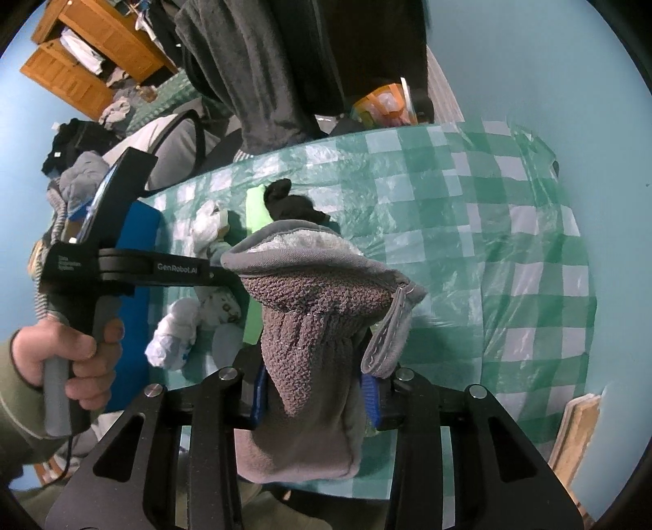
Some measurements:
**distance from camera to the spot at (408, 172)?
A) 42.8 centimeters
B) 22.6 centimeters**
B

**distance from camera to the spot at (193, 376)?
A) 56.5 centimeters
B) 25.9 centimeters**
B

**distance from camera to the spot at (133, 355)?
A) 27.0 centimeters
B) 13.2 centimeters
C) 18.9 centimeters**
A

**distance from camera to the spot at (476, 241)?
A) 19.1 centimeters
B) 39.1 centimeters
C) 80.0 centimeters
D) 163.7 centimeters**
A

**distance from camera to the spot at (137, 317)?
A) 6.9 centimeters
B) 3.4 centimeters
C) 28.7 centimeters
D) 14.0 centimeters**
C

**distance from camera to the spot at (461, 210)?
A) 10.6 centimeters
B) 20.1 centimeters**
B

